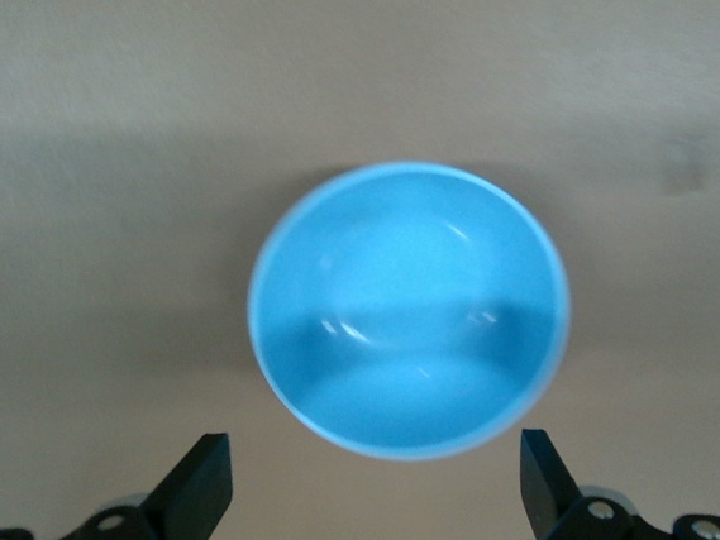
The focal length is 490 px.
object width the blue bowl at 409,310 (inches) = 5
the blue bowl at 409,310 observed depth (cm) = 26
